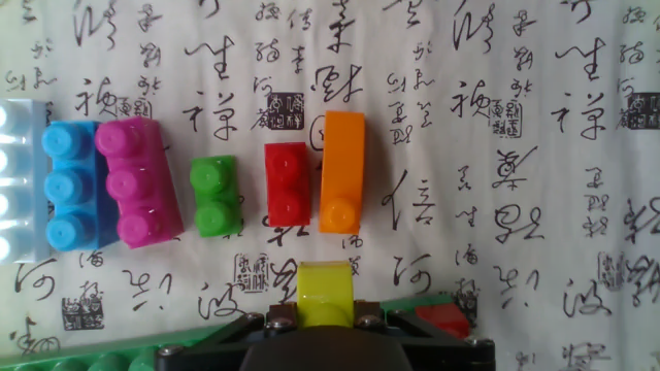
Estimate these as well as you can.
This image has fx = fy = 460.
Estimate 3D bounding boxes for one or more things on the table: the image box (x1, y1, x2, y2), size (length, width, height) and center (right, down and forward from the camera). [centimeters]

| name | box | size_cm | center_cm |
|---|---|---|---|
| magenta toy block | [95, 116, 184, 248] | [8.9, 3.2, 5.5] | [-13.7, -0.3, 34.7] |
| green toy block | [190, 156, 242, 237] | [5.9, 3.0, 3.7] | [-8.6, 0.7, 35.8] |
| orange toy block | [319, 111, 365, 235] | [8.8, 3.1, 5.5] | [0.9, -1.2, 35.2] |

